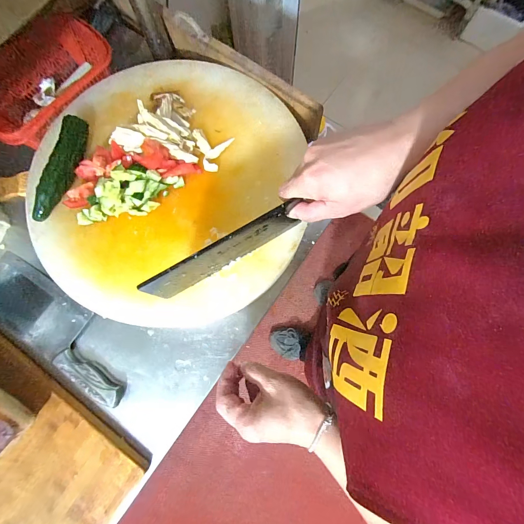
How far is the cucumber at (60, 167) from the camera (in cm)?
41.2
